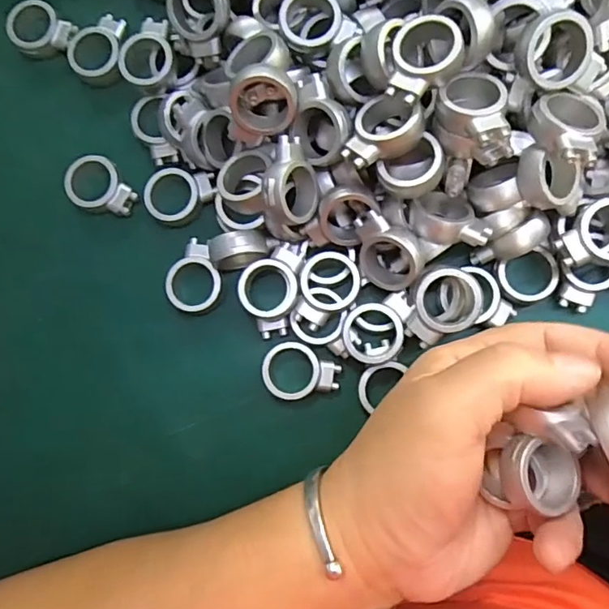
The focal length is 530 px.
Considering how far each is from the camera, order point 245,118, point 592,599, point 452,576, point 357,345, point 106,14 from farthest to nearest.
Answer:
point 592,599 → point 106,14 → point 357,345 → point 245,118 → point 452,576

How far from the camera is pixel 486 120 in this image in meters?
0.19

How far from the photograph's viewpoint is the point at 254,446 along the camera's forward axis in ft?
0.78

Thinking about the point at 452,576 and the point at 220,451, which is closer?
the point at 452,576

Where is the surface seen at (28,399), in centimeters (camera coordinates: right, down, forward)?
(-13.1, 4.5, 25.3)

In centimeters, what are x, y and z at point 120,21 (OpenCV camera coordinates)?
(-9.0, -13.8, 25.8)

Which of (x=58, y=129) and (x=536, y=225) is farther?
(x=58, y=129)

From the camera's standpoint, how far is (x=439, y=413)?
15.8cm

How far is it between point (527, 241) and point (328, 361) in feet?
0.33

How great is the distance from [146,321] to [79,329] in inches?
1.26

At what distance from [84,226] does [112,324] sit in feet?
0.16

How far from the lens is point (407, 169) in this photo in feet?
0.71

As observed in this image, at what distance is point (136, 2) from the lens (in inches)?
10.32

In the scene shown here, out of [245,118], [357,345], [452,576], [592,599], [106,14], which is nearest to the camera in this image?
[452,576]

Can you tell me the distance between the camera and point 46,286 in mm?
255

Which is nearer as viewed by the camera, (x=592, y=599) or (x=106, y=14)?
(x=106, y=14)

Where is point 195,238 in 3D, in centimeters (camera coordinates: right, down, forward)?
(-5.1, -3.1, 24.6)

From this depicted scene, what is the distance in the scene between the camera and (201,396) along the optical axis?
0.24 m

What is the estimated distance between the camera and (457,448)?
0.16 m

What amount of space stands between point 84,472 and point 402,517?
0.522 feet

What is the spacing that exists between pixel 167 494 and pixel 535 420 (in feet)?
0.54

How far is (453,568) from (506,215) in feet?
0.45

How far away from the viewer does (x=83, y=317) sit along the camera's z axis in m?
0.25
